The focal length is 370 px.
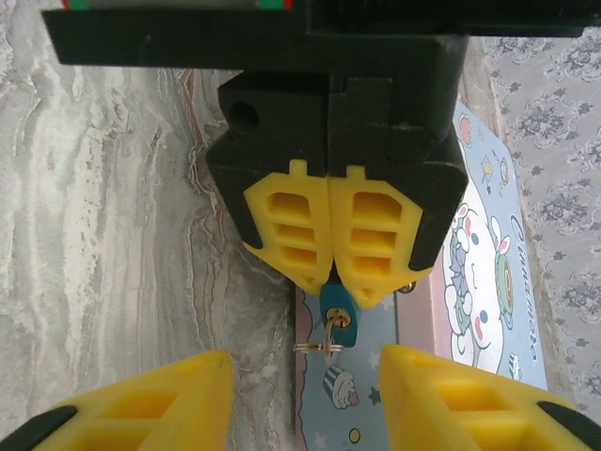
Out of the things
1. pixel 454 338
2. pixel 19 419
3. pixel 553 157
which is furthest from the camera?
pixel 553 157

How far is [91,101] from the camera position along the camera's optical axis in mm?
142

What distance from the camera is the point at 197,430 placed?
64mm

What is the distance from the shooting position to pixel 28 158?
12.5 centimetres

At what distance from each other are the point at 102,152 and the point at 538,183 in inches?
19.02

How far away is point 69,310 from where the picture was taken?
12.5 centimetres

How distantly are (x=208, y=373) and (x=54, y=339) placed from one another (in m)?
0.077

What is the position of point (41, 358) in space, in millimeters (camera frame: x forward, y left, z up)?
(118, 85, -43)

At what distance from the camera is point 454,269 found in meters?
0.148

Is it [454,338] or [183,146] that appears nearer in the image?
[454,338]

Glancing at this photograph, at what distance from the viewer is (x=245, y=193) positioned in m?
0.090

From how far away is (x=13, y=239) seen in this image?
0.118m

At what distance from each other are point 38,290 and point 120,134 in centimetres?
6.6

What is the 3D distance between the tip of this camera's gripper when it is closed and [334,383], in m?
0.067

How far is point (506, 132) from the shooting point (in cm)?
46.3

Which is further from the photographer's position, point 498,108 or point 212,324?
point 498,108

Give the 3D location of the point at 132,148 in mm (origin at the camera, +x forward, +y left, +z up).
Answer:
(150, 69, 31)

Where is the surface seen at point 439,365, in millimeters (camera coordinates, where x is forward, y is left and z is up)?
(77, -29, -30)

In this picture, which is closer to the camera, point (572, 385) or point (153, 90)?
point (153, 90)

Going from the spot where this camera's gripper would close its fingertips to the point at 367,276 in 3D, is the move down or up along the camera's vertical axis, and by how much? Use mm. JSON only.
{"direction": "up", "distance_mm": 21}

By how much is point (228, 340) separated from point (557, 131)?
45.9cm

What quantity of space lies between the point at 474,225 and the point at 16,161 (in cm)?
18.5

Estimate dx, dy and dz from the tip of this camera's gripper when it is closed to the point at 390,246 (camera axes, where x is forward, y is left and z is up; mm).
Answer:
(0, -21, 30)

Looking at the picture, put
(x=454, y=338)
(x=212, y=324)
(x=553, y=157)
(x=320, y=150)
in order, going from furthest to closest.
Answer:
(x=553, y=157) → (x=212, y=324) → (x=454, y=338) → (x=320, y=150)

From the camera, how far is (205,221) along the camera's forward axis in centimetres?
16.5

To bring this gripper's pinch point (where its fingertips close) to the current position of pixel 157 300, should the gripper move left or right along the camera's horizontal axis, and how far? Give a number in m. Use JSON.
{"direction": "left", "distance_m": 0.059}
